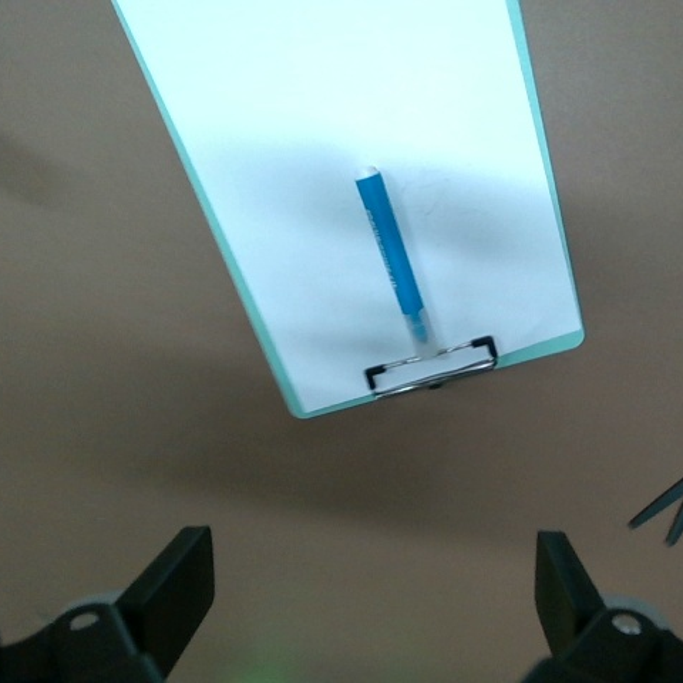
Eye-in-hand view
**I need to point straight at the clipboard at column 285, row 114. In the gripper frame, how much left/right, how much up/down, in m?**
The gripper should go 0.068 metres left and 0.179 metres up.

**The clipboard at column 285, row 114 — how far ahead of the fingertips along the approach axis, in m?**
I'd say 0.196 metres.

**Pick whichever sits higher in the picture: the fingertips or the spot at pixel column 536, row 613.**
In the picture, the fingertips appear higher than the spot at pixel column 536, row 613.

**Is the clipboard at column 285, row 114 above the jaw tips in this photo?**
Yes.

